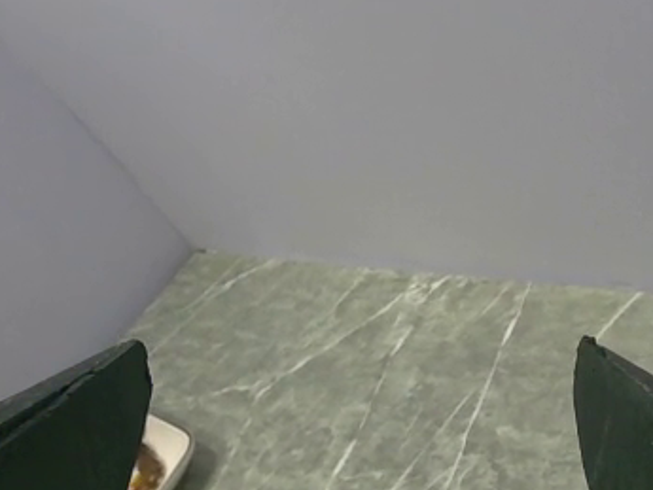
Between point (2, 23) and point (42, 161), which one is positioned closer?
point (2, 23)

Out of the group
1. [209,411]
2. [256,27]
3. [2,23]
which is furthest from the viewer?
[2,23]

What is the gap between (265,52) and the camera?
1.882 ft

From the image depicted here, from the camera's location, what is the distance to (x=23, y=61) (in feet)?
2.905

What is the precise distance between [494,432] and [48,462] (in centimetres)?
41.6

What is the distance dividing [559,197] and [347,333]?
0.246 m

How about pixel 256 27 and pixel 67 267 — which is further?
pixel 67 267

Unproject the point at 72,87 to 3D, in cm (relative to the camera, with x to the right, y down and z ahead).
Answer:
(-28.2, -17.5, 85.9)

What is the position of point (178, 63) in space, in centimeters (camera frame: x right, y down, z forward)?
(-12.9, -15.9, 67.0)

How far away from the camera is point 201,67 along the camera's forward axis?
2.129 feet

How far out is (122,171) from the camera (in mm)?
962

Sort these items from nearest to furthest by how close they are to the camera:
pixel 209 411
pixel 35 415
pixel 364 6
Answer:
pixel 35 415 → pixel 364 6 → pixel 209 411

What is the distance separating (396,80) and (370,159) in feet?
0.331

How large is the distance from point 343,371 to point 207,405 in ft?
0.519

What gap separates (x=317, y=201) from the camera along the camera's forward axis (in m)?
0.701

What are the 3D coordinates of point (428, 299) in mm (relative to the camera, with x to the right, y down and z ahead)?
(87, 47, 628)

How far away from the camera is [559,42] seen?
1.295ft

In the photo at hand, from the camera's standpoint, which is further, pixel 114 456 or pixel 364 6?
pixel 364 6

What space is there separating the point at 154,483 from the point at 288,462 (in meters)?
0.137

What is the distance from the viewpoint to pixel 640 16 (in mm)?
352

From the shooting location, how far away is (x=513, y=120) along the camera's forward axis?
46.0cm

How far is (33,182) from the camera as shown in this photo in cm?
89.9

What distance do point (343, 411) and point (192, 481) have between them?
0.154 meters
